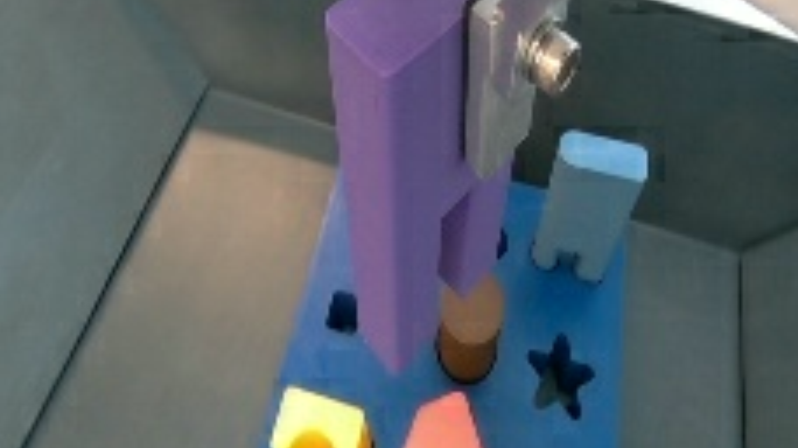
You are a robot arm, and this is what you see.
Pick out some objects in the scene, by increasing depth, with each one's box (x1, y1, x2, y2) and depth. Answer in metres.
light blue block: [532, 130, 648, 280], 0.332 m
brown cylinder block: [438, 276, 504, 385], 0.334 m

